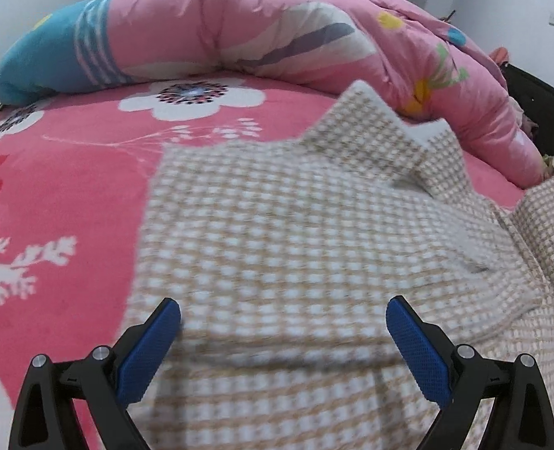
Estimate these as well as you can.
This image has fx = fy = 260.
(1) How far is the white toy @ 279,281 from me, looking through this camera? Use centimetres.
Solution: I can't spot any white toy.
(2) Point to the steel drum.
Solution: I can't spot any steel drum.
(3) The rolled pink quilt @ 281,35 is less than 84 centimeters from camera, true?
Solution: Yes
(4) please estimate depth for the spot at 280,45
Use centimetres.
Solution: 40 centimeters
